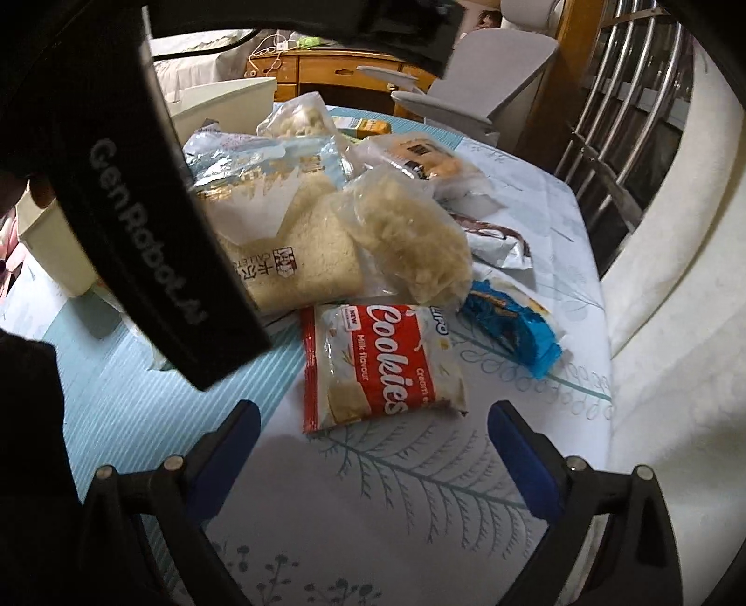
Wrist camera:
Q: Suppose the image were accidentally flipped horizontally. Would the red-edged packet near column 374, row 361 then show up to the left or right of the blue wrapper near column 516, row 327?
A: Right.
Q: With x set to the red-edged packet near column 374, row 361's center column, would img[:, :x] contain the blue wrapper's center?
A: No.
